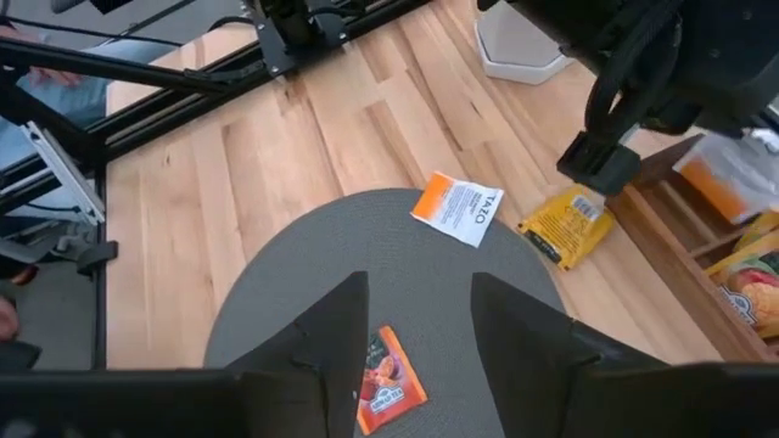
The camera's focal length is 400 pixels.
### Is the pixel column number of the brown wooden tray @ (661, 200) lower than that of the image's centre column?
no

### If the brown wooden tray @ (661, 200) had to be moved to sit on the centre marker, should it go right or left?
left

